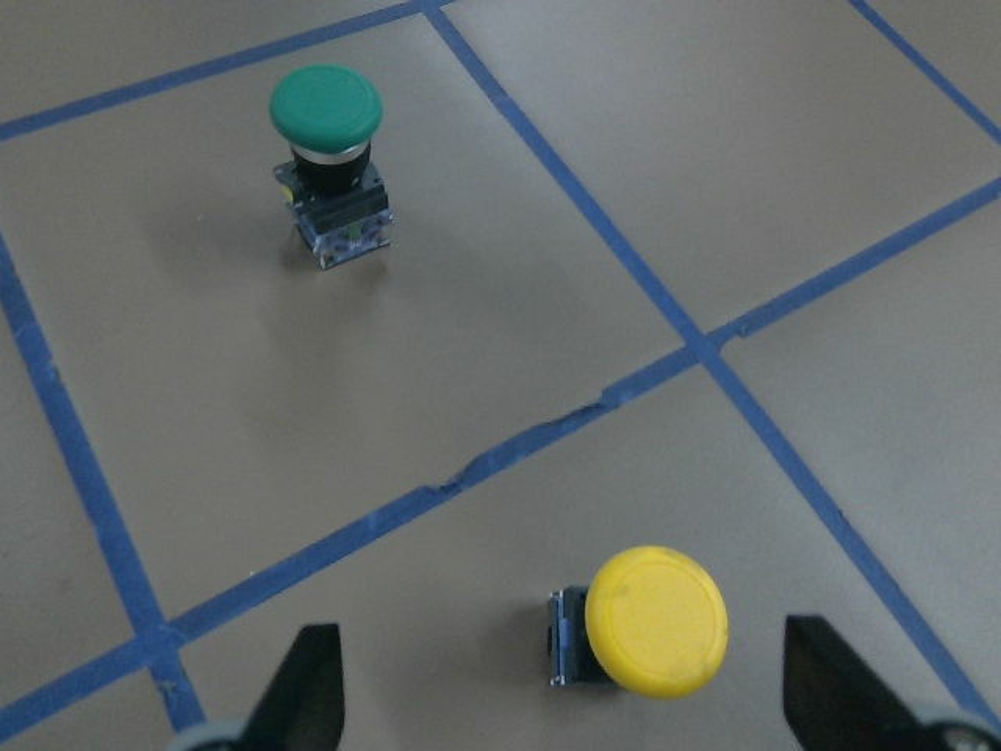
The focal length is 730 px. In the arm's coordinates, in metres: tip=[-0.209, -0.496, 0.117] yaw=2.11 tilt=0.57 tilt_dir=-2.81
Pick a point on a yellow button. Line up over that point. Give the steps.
Yellow button: pixel (654, 610)
Going straight down, the gripper lands at: (503, 670)
Offset right in the image ≈ 0.031 m
Offset up in the image ≈ 0.009 m
Image right, in the arm's axes = (cos(yaw), sin(yaw)) = (cos(2.11), sin(2.11)) = (-0.513, 0.858)
Image up, in the arm's axes = (-sin(yaw), cos(yaw)) = (-0.858, -0.513)
Move = offset right × image right + offset up × image up = 0.031 × (-0.513, 0.858) + 0.009 × (-0.858, -0.513) = (-0.024, 0.022) m
Goal = tip + move = (-0.209, -0.496) + (-0.024, 0.022) = (-0.233, -0.474) m
Distance to move = √((-0.024)² + 0.022²) = 0.033 m
Lined up before the move (within 0.02 m)? 0.033 ≥ 0.02, so no
